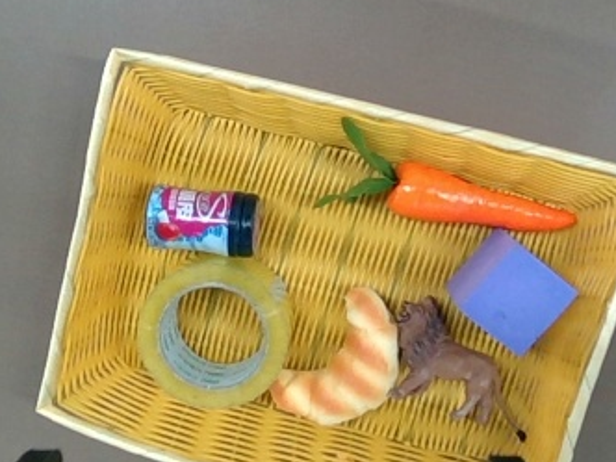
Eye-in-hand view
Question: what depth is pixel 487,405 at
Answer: 21.8 inches

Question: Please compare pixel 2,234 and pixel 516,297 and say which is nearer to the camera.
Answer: pixel 516,297

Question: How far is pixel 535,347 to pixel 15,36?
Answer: 18.6 inches

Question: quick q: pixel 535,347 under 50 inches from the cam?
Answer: yep

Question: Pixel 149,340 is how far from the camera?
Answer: 21.0 inches

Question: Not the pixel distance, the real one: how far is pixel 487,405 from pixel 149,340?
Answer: 10.3 inches

